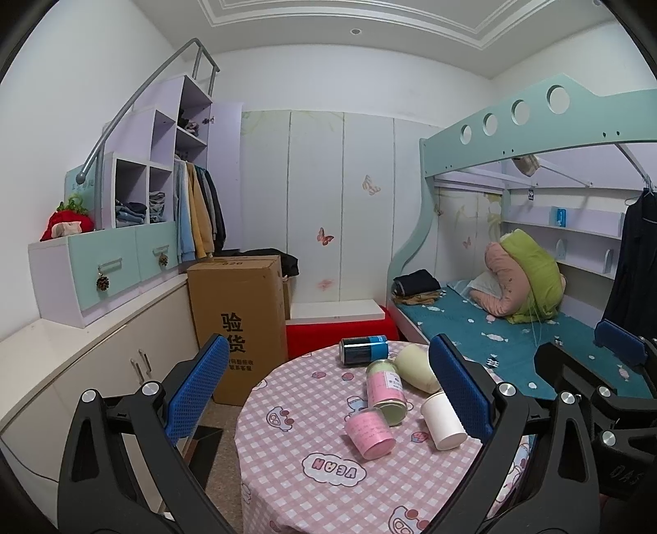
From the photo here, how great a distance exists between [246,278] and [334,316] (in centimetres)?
73.1

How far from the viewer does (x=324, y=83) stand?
160.6 centimetres

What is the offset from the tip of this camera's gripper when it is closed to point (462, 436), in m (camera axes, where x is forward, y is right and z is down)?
(0.149, 0.204, 0.230)

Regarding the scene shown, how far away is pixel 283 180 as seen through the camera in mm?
1725

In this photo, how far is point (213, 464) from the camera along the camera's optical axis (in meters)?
0.800

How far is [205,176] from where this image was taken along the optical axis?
56.76 inches

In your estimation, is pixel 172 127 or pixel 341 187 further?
pixel 341 187

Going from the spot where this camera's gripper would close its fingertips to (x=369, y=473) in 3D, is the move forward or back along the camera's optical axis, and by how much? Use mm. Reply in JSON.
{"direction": "forward", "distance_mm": 144}

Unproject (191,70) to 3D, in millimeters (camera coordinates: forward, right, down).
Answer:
(1212, -995, -1403)

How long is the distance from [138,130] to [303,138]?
3.796 feet

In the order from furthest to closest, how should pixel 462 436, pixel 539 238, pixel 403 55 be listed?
pixel 403 55
pixel 539 238
pixel 462 436

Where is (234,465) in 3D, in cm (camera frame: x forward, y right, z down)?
(82.1, -43.7, 92.4)

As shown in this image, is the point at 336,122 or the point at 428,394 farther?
the point at 336,122

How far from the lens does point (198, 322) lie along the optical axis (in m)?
1.138

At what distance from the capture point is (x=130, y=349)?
619 millimetres

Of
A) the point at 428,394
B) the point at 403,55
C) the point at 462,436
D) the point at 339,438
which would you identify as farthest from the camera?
the point at 403,55

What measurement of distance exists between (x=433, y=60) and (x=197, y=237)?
2.465m

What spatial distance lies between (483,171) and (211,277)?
1.822m

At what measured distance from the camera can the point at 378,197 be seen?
1816 millimetres

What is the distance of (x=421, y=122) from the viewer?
1735mm

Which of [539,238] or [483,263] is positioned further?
[483,263]

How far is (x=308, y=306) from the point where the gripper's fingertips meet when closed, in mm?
1715

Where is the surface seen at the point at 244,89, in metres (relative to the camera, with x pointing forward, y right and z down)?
(1.546, -0.666, -1.368)

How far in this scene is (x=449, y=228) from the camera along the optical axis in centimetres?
189.9

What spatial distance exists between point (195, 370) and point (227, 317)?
117.1 centimetres

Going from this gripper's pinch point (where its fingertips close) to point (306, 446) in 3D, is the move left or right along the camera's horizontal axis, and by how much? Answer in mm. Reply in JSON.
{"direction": "left", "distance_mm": 36}

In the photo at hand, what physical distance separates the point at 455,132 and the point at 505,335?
1.238 meters
